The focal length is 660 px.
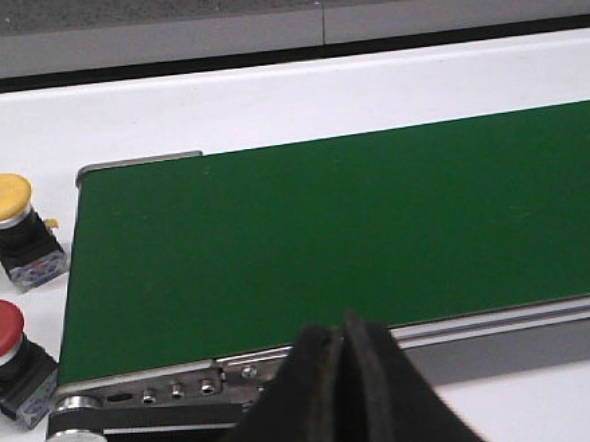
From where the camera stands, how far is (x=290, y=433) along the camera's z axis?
0.077m

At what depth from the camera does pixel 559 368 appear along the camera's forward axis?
393mm

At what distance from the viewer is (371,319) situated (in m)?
0.345

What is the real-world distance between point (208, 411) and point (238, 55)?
367mm

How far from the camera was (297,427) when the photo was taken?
0.078 m

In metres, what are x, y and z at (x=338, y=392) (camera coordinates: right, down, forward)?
(0.006, 0.025, 0.095)

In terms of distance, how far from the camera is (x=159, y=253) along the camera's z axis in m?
0.384

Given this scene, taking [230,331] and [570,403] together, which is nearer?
[230,331]

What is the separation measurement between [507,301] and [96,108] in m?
0.392

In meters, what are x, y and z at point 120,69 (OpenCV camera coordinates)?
(-0.155, -0.136, 0.605)

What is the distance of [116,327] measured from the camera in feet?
1.153

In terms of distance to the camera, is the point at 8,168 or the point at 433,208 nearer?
the point at 433,208

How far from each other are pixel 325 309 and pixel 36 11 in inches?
14.47

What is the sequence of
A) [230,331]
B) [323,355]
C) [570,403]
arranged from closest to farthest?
[323,355]
[230,331]
[570,403]

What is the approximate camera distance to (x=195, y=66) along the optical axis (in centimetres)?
61.1

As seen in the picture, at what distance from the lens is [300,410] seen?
83 mm

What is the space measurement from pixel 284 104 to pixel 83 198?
0.213 metres

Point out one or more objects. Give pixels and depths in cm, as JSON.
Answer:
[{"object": "long green conveyor belt", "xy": [445, 219], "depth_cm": 38.4}, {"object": "yellow mushroom-capped button", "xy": [0, 198], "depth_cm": 41.2}]
